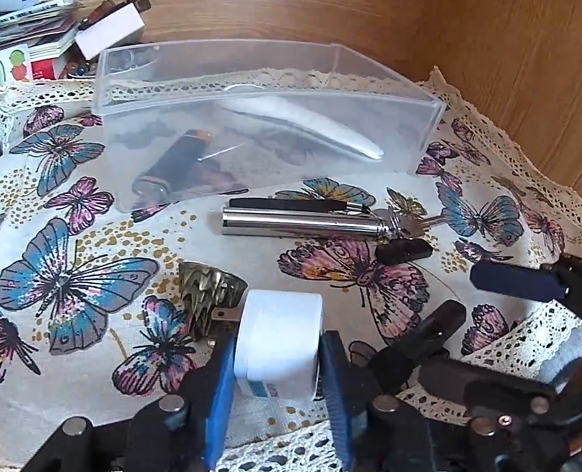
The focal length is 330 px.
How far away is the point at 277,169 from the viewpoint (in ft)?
0.731

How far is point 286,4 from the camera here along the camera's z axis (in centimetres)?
37.4

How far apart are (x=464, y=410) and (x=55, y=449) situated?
169 millimetres

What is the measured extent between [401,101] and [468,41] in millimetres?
305

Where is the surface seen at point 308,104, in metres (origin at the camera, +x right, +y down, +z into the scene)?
(0.011, -0.081, 0.192)

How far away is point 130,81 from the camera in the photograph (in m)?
0.276

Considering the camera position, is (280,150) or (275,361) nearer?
(275,361)

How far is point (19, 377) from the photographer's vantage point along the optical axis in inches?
3.97

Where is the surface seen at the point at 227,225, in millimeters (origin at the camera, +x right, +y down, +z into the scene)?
(-36, -6, 187)

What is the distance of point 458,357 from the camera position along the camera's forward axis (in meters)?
0.153

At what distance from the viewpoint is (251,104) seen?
17.4 centimetres

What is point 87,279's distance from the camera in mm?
149

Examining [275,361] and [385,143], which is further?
[385,143]

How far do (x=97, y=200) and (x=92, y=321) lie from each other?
0.300 ft

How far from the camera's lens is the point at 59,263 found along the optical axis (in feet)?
0.497

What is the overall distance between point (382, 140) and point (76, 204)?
0.229 meters

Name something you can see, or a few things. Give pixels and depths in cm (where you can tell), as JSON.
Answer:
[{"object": "black-and-orange lighter", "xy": [173, 163], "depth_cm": 18.1}, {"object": "silver pen case", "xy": [306, 224], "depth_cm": 19.7}, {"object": "white charger block", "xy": [280, 339], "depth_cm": 11.0}, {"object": "clear plastic bin", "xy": [269, 112]}]

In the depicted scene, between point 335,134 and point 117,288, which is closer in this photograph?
point 117,288
